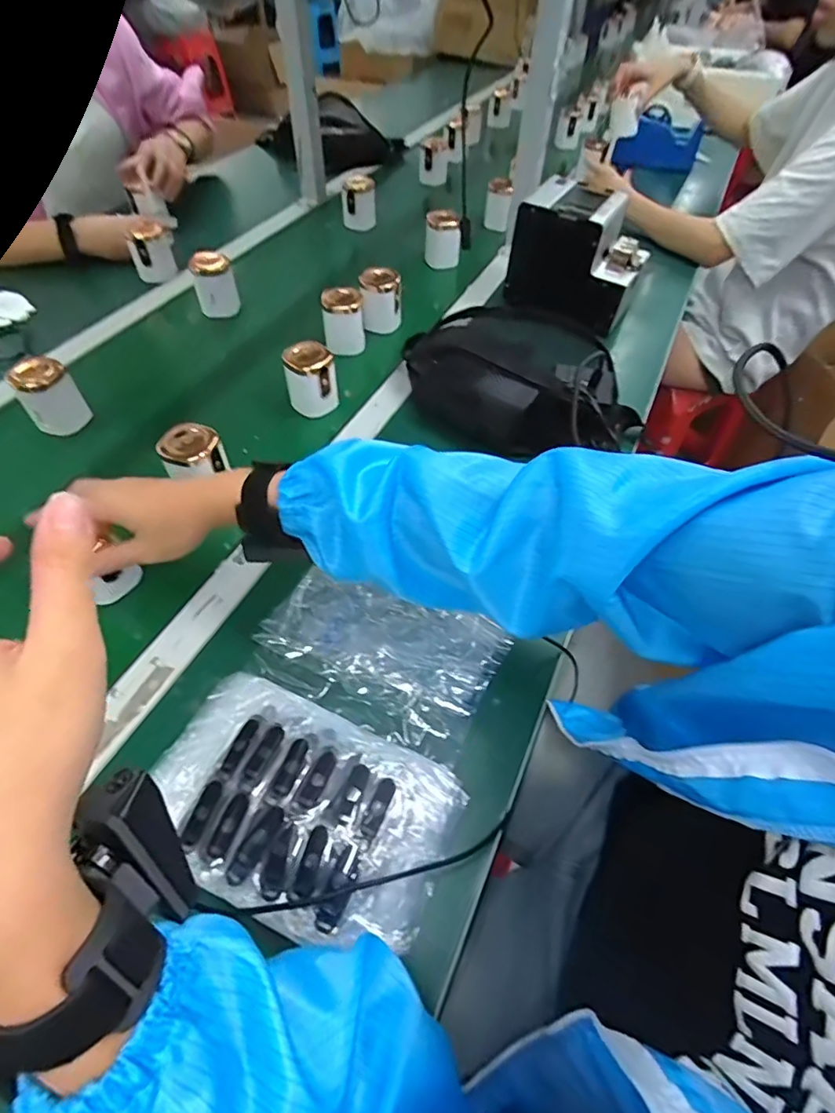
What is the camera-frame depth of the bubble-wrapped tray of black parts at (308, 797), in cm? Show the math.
Edges: (160, 758), (432, 892)
True size across the view ≈ 22.0 cm
Size in pixels = √((432 - 160)² + (892 - 758)²) = 303 px
Focal length ≈ 520 px
Distance from the camera = focal length × true size / size in pixels = 520 × 22.0 / 303 = 37.8 cm
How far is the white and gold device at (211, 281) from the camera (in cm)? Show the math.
Edges: (205, 250), (224, 319)
True size across the view ≈ 11.0 cm
Size in pixels = √((224 - 205)² + (319 - 250)²) = 72 px
Distance from the camera = focal length × true size / size in pixels = 520 × 11.0 / 72 = 79.4 cm
